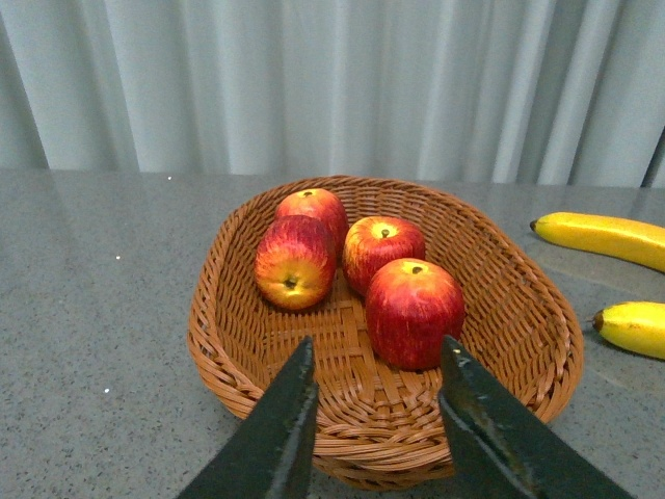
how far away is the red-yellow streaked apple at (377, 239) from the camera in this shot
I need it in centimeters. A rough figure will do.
33 centimeters
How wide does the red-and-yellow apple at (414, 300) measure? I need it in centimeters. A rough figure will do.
6 centimeters
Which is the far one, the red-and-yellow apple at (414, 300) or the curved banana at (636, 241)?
the curved banana
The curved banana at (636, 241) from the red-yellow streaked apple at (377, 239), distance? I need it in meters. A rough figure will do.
0.30 meters
